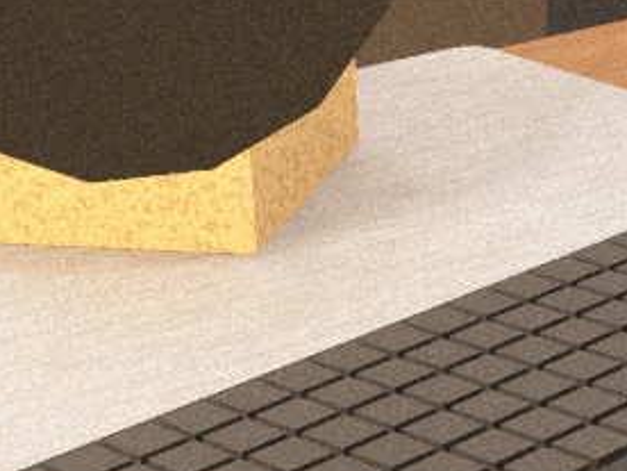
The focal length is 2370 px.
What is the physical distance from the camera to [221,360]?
0.746 m

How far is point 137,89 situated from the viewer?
1.154 feet

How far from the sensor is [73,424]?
70.5 centimetres

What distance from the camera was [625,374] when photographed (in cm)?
67.2

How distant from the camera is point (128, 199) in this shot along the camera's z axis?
2.765ft

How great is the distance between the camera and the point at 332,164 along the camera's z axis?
0.923m

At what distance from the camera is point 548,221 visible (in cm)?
85.4
